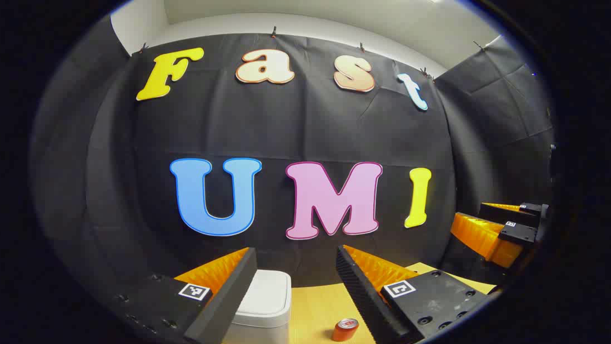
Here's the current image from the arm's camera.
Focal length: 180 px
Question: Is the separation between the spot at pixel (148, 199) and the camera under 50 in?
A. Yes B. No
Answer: A

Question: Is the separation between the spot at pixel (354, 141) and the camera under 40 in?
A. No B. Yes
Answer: B

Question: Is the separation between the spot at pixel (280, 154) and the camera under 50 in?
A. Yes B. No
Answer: A

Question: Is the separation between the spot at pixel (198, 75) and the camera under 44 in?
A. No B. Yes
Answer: B

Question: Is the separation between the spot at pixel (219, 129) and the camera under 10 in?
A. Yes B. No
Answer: B

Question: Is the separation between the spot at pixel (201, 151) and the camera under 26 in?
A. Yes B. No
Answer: A

